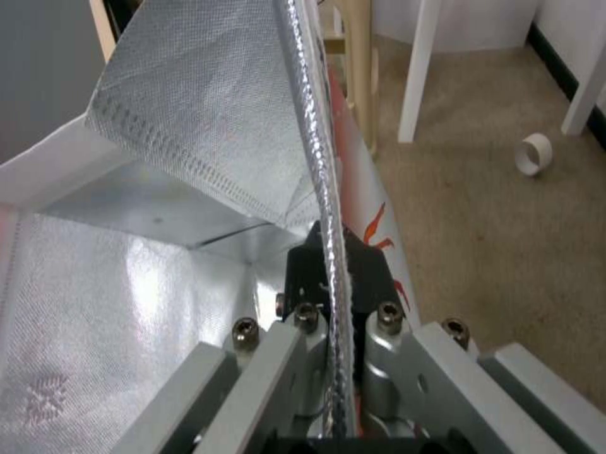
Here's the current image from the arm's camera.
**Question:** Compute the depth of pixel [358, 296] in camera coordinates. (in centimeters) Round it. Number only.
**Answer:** 10

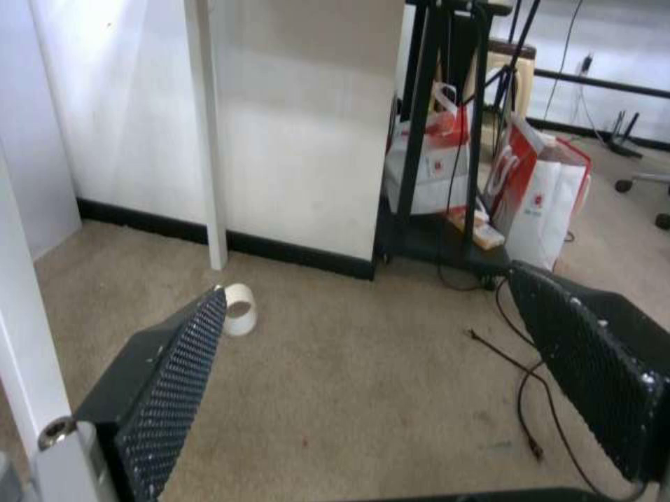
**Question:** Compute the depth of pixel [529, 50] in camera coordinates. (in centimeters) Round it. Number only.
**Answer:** 164

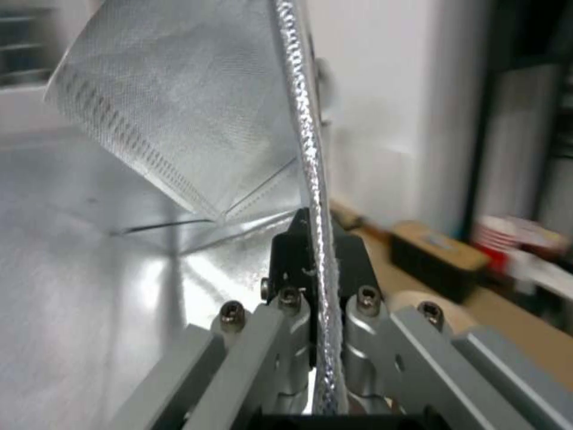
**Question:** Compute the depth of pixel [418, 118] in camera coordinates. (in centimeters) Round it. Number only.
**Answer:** 75

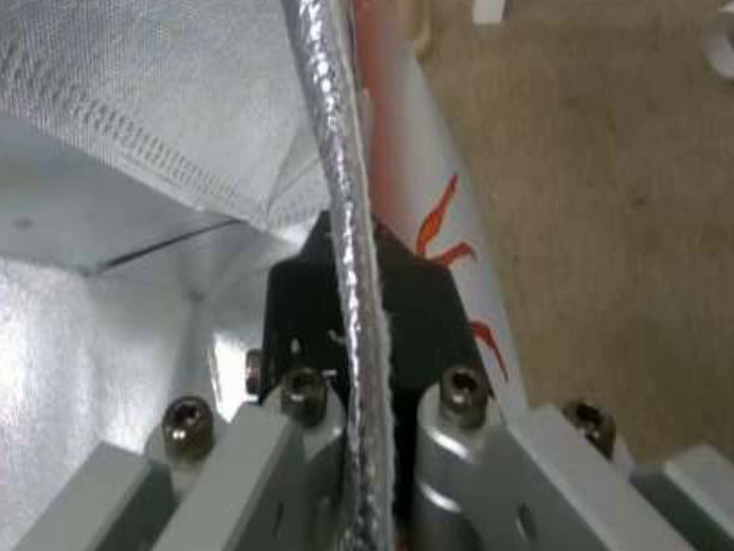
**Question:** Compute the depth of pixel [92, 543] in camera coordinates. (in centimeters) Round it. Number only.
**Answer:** 7

